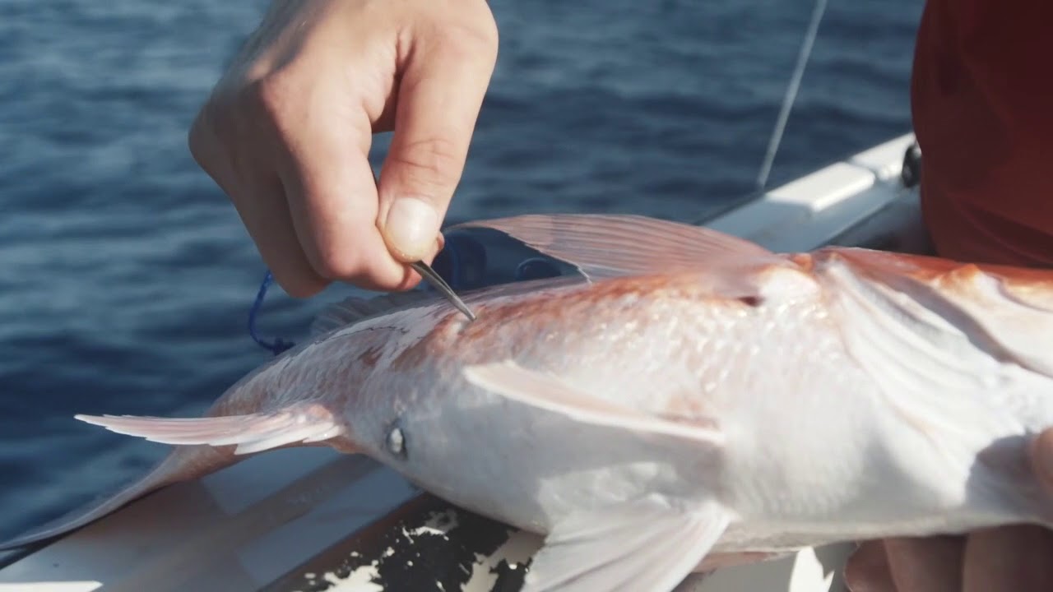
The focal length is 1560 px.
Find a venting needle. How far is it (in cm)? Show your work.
Location: (443, 287)
Edges: (413, 262), (474, 318)
Apparent span = √((474 - 413)² + (318 - 262)²) = 83 px
Real span ≈ 2.4 cm
Depth = focal length × real span / apparent span = 1560 × 2.4 / 83 = 45.1 cm
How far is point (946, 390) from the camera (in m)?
0.401
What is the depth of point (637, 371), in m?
0.419
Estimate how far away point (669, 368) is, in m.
0.417
